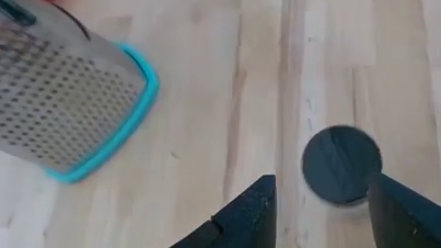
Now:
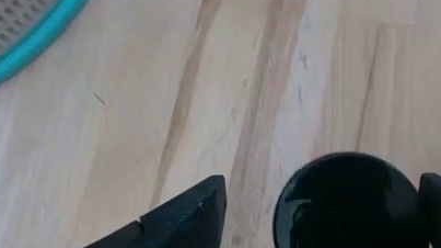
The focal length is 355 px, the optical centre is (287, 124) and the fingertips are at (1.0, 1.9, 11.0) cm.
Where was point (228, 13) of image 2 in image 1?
[252, 83]
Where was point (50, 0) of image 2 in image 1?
[136, 97]
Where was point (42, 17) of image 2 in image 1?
[131, 109]
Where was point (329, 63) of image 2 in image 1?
[325, 99]
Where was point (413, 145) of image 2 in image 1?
[392, 142]
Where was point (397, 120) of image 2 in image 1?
[378, 127]
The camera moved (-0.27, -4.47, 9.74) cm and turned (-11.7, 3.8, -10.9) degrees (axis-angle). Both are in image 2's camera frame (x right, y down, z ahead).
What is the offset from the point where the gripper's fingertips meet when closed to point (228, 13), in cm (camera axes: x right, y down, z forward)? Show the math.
Same point in image 1: (252, 83)
Lens distortion: small
Corrected for the turn = (252, 83) rotated by (11.7, -3.8, 10.9) degrees = (242, -2)
Shift in y = -2 − 13 = -15 px
Pixels from centre = -2 − 124 = -126 px
Depth = (focal length × move down − pixels from centre × move ahead) / shift = (355 × (-4.47) − (-126) × 9.74) / (-15) = (-1586.85 − (-1227.24)) / (-15) = -359.61 / (-15) = 24.0 cm
Right of the camera = (x − centre x) × depth / focal length = (228 − 287) × 24.0 / 355 = -4.0 cm
Down from the camera = (y − centre y) × depth / focal length = (13 − 124) × 24.0 / 355 = -7.5 cm
Offset = (right, down, depth) − fingertips = (-4.0, -7.5, 24.0) − (1.0, 1.9, 11.0) = (-5.0, -9.4, 13.0) cm
If I closed now, would that point be between the fingertips? no
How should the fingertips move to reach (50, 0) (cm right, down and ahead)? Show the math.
Same point in image 1: (136, 97)
Lens distortion: small
Corrected for the turn = (136, 97) rotated by (11.7, -3.8, 10.9) degrees = (115, -13)
Shift in x = 115 − 50 = 65 px
Pixels from centre = 115 − 287 = -172 px
Depth = (focal length × move right − pixels from centre × move ahead) / shift = (355 × (-0.27) − (-172) × 9.74) / 65 = (-95.85 − (-1675.28)) / 65 = 1579.43 / 65 = 24.3 cm
Right of the camera ≈ -16.4 cm
Down from the camera ≈ -8.6 cm
Offset = (right, down, depth) − fingertips = (-16.4, -8.6, 24.3) − (1.0, 1.9, 11.0) = (-17.4, -10.5, 13.3) cm
If I closed now, would that point be between the fingertips? no
